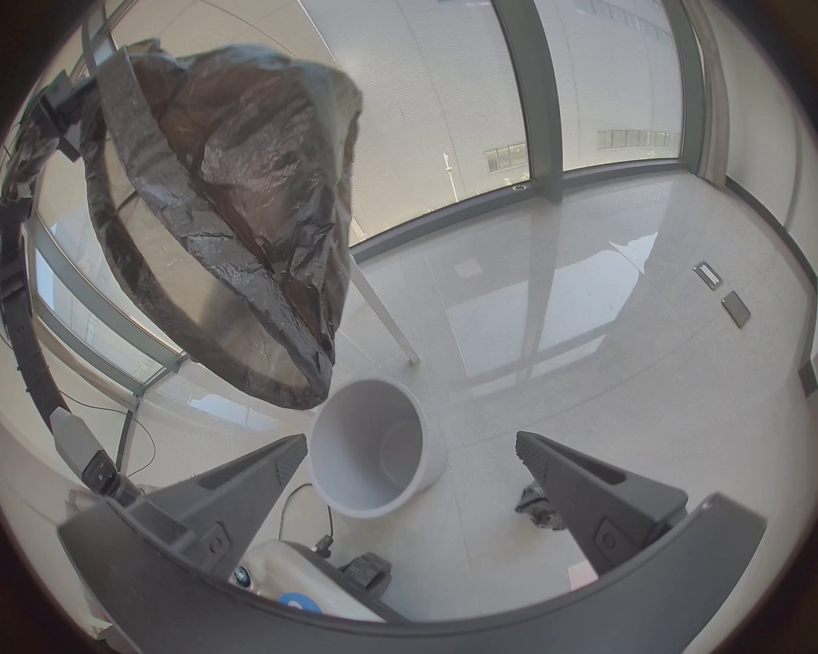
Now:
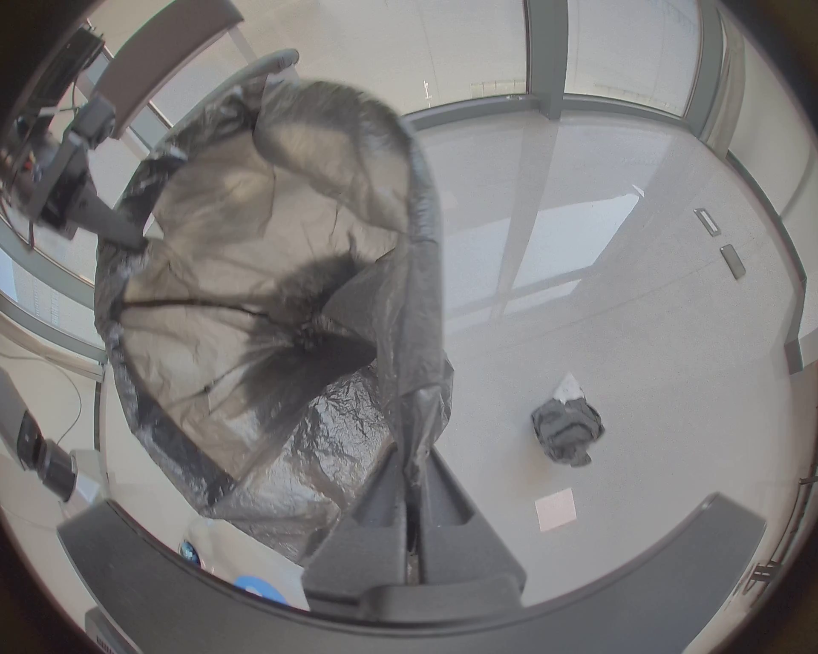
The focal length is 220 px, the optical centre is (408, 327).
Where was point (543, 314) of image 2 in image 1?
[539, 403]
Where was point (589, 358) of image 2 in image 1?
[578, 439]
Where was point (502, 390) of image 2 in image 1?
[502, 468]
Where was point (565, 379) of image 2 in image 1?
hidden
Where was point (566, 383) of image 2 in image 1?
hidden
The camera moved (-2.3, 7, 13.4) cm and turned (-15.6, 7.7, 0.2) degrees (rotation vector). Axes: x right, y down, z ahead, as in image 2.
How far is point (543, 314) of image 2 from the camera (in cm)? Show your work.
Match in image 1: (539, 403)
Lens distortion: too large to triangulate
Depth by eye ≈ 39.0 cm
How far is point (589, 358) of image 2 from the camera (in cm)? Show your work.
Match in image 1: (578, 439)
Lens distortion: too large to triangulate
Depth by eye ≈ 33.9 cm
